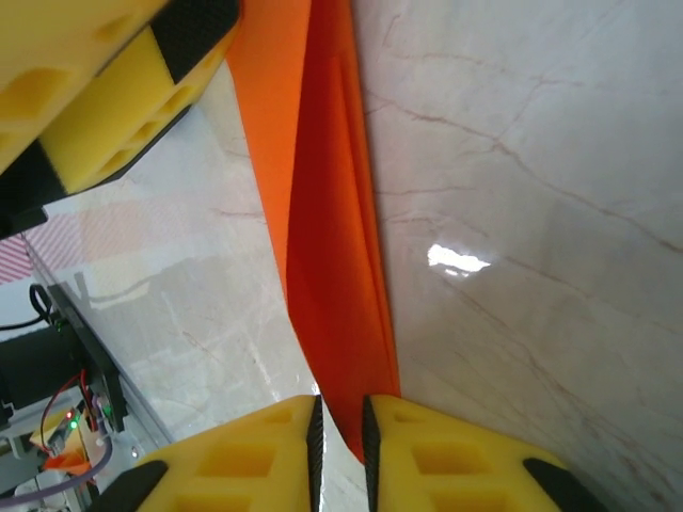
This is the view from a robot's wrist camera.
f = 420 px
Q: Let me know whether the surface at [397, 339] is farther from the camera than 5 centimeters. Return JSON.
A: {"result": true}
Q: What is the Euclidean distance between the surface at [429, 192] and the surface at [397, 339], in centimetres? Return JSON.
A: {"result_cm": 3.1}
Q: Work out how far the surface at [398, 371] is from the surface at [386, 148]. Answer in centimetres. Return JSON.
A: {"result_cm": 4.5}
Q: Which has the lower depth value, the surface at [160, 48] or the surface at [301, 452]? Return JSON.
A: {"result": "surface at [301, 452]"}
